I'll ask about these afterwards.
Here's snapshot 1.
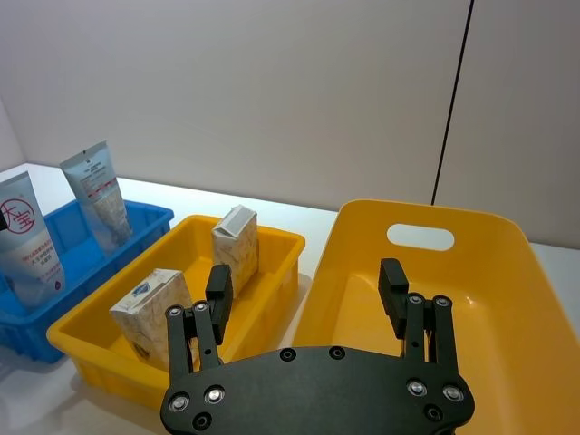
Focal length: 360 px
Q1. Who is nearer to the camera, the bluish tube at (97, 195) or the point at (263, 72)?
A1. The bluish tube at (97, 195)

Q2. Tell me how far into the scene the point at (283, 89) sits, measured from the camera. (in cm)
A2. 58.3 cm

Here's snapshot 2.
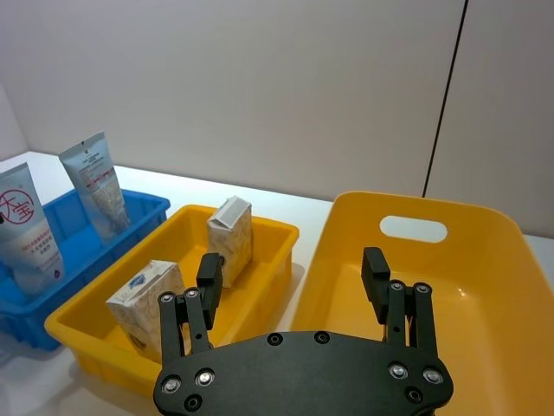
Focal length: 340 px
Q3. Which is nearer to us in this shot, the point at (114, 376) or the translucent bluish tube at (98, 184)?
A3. The point at (114, 376)

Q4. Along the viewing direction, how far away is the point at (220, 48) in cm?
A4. 56.7 cm

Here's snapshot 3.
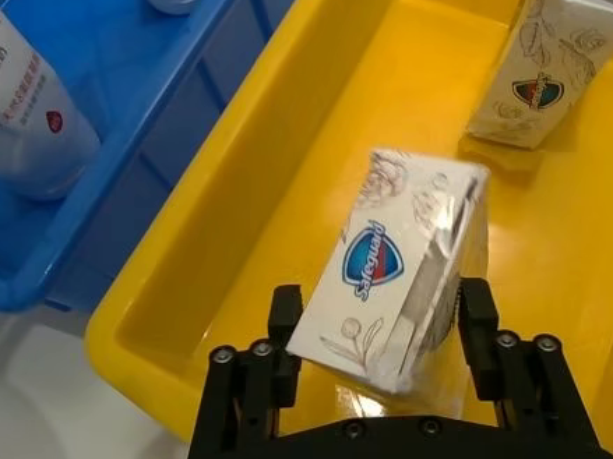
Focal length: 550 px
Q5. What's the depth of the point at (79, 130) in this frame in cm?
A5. 25.6 cm

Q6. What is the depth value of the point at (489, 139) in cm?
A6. 24.5 cm

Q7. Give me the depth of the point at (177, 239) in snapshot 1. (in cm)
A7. 48.0 cm

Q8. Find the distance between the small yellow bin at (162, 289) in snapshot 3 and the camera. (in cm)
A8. 19.4 cm

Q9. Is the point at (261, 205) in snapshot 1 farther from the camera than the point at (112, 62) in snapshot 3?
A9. Yes

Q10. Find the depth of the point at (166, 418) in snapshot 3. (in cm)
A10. 16.7 cm

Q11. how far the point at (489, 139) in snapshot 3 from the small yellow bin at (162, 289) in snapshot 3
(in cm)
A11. 15.5 cm

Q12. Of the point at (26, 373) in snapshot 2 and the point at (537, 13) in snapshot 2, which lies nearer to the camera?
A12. The point at (26, 373) in snapshot 2

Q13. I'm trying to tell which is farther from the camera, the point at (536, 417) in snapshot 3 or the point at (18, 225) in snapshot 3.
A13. The point at (18, 225) in snapshot 3

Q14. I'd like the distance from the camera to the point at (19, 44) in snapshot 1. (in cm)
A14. 69.7 cm

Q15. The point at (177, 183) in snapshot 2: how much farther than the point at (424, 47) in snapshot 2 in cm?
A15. 24.1 cm

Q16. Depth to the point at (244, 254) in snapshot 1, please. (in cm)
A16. 43.6 cm

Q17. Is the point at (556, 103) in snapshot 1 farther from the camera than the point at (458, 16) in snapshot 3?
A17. Yes

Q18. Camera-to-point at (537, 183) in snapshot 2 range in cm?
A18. 51.5 cm

